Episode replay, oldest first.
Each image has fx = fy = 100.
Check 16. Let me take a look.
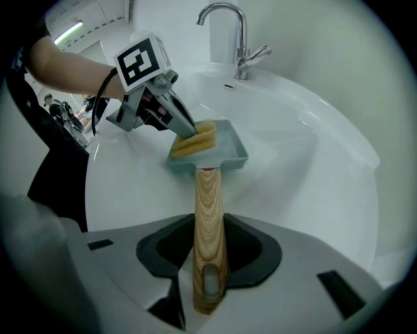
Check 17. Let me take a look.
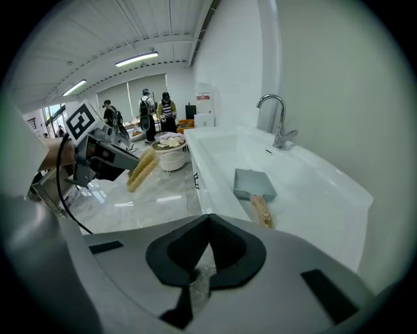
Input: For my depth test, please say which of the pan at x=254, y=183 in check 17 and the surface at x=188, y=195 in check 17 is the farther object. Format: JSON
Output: {"result": "surface at x=188, y=195 in check 17"}
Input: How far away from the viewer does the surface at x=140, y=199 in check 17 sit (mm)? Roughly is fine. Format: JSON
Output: {"result_mm": 1139}
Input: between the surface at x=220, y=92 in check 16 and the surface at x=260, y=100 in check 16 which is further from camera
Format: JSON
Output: {"result": "surface at x=220, y=92 in check 16"}
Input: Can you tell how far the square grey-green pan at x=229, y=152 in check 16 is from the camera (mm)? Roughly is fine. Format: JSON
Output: {"result_mm": 247}
